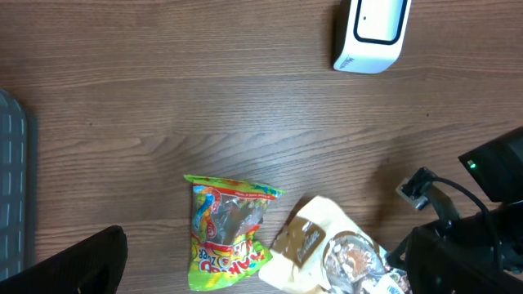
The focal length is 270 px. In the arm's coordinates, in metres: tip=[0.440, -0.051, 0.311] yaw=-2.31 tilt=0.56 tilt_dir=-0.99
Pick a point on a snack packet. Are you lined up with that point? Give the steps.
Snack packet: at (231, 201)
Going straight down, the gripper lands at: (232, 187)
Offset right in the picture ≈ -0.001 m
Offset up in the picture ≈ -0.018 m
Picture right, in the arm's axes = (cos(yaw), sin(yaw)) = (cos(-2.31), sin(-2.31)) = (-0.674, -0.739)
Picture up, in the arm's axes = (-sin(yaw), cos(yaw)) = (0.739, -0.674)
Move = offset right × picture right + offset up × picture up = -0.001 × (-0.674, -0.739) + (-0.018) × (0.739, -0.674) = (-0.013, 0.013) m
Goal = tip + move = (0.440, -0.051) + (-0.013, 0.013) = (0.427, -0.038) m
Length of the move = √((-0.013)² + 0.013²) = 0.018 m
Lined up (within 0.02 m)? 0.018 < 0.02, so yes
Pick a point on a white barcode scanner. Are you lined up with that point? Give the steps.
White barcode scanner: at (371, 21)
Going straight down, the gripper lands at: (232, 187)
Offset right in the picture ≈ 0.192 m
Offset up in the picture ≈ 0.237 m
Picture right, in the arm's axes = (cos(yaw), sin(yaw)) = (cos(-2.31), sin(-2.31)) = (-0.674, -0.739)
Picture up, in the arm's axes = (-sin(yaw), cos(yaw)) = (0.739, -0.674)
Move = offset right × picture right + offset up × picture up = 0.192 × (-0.674, -0.739) + 0.237 × (0.739, -0.674) = (0.046, -0.302) m
Goal = tip + move = (0.440, -0.051) + (0.046, -0.302) = (0.486, -0.353) m
Length of the move = √(0.046² + (-0.302)²) = 0.305 m
Lined up (within 0.02 m)? 0.305 ≥ 0.02, so no
